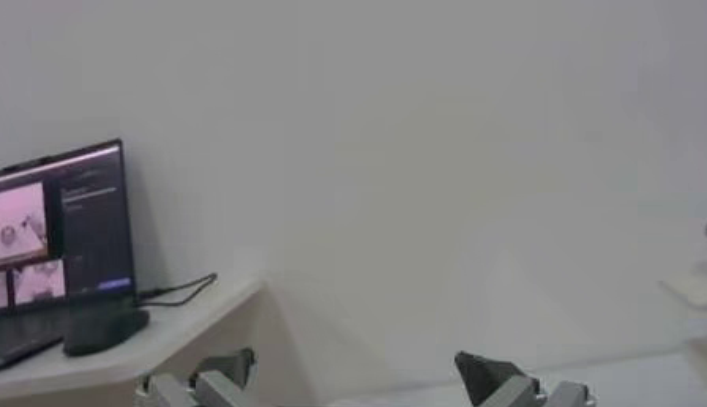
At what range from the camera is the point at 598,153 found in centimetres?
70.6

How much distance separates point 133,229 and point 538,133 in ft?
2.089

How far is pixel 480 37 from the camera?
72.4cm

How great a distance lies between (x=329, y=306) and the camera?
782 mm

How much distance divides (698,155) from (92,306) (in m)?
0.870

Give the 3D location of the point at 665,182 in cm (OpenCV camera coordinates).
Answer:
(41.0, -2.7, 69.5)

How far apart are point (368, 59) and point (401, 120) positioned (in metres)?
0.099

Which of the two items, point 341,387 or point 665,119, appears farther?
point 341,387

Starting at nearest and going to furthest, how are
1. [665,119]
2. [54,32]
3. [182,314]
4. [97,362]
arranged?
[97,362] < [182,314] < [665,119] < [54,32]

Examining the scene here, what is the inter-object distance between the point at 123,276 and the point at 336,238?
33.1 cm

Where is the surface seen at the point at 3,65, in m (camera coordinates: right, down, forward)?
(-0.587, -0.231, 0.860)

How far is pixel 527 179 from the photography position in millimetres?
723

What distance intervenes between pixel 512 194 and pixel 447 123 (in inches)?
5.25

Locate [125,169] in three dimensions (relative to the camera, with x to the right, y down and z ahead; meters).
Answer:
(-0.355, -0.052, 0.800)

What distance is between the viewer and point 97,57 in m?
0.829

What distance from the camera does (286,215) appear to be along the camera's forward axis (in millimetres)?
786

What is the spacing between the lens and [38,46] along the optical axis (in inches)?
33.29

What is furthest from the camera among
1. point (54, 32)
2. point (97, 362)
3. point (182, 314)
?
point (54, 32)

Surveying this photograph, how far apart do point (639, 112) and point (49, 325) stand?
826mm

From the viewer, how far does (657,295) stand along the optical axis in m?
0.702

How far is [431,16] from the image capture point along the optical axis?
734 millimetres

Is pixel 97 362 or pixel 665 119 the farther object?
pixel 665 119

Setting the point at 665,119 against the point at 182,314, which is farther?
the point at 665,119
